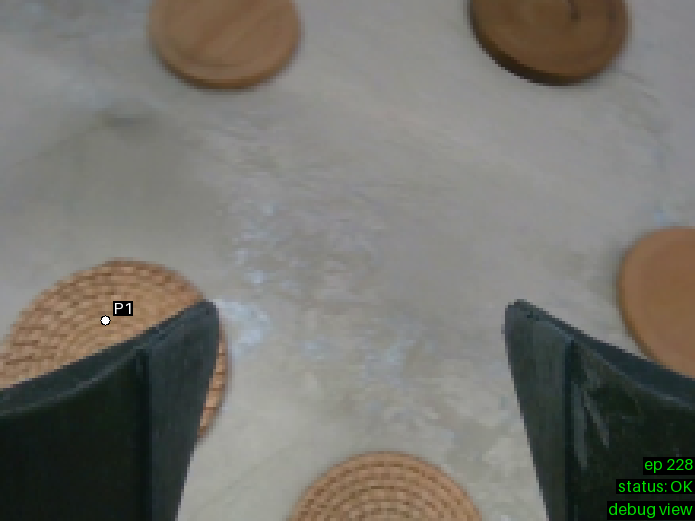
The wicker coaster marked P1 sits 15.6 centimeters from the gripper's fingertips.
